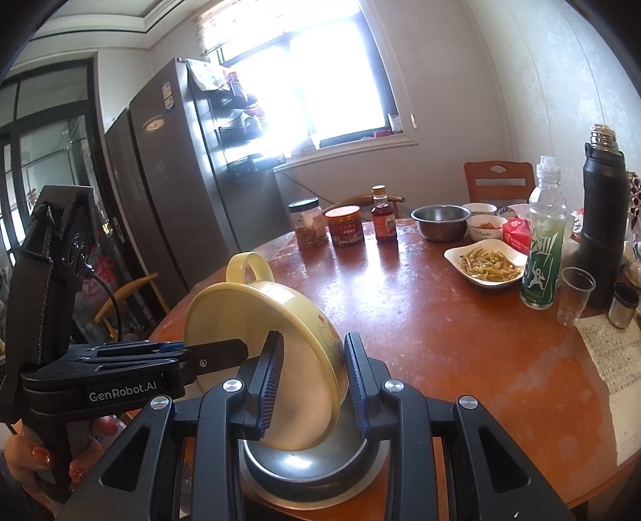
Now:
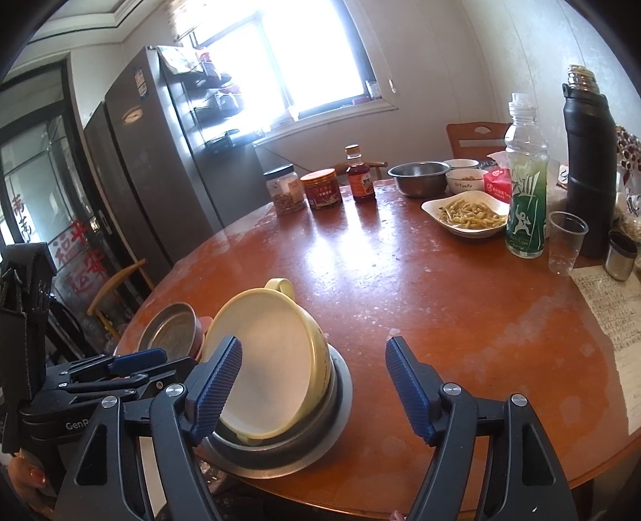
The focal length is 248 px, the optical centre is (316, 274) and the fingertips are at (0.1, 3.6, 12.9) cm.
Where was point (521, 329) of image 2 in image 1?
[529, 377]
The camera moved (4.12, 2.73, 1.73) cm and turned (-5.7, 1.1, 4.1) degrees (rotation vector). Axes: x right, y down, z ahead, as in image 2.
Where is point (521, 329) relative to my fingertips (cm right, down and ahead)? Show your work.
Match in image 1: (529, 377)
Lens distortion: too large to triangulate
Depth by eye ~ 19.3 cm
Right of the camera ~ 22.0 cm
Down from the camera ~ 5.9 cm
Offset = (right, down, depth) - fingertips = (22.0, 5.9, 19.3) - (0.1, 3.6, 12.9) = (21.9, 2.3, 6.4) cm
Is that point where the fingertips would close? no
